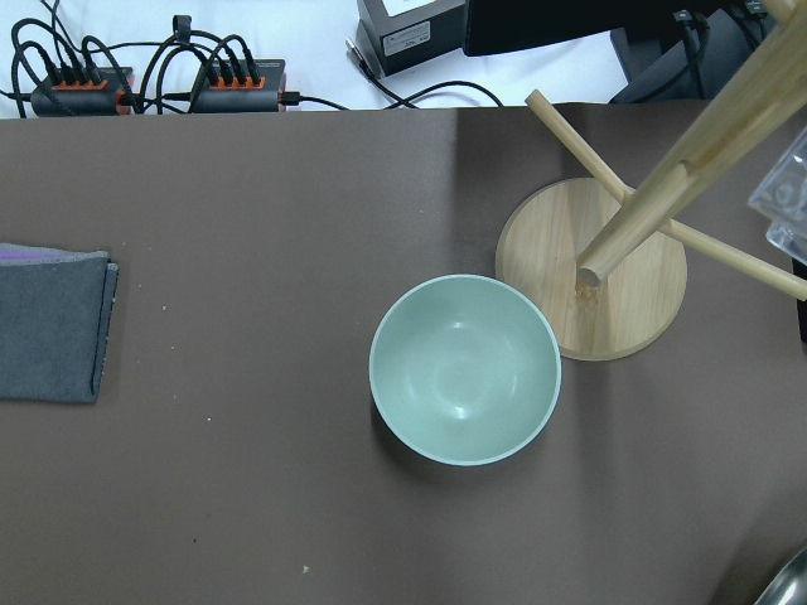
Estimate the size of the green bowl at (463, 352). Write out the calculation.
True size ~ 13.4 cm
Opposite edges: (370, 369), (560, 369)
Size in the image = 560 - 370 = 190 px
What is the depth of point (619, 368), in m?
0.46
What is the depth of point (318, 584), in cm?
44.1
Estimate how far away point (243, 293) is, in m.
0.49
